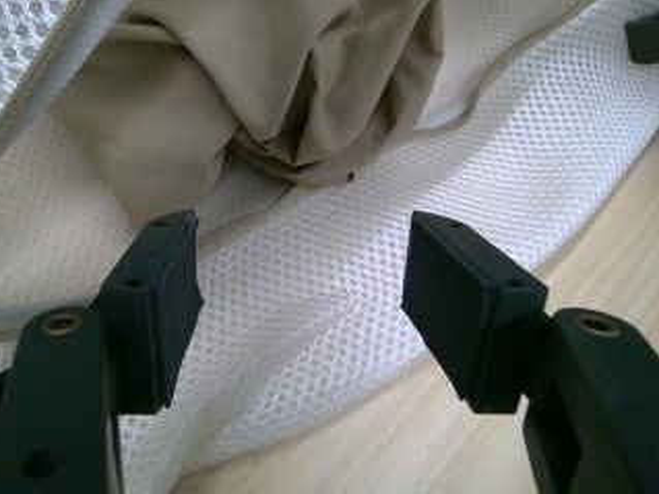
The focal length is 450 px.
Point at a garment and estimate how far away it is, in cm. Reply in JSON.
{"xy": [269, 91], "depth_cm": 13.4}
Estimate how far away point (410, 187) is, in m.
0.19
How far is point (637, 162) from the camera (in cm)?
22.7
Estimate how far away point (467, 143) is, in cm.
20.6
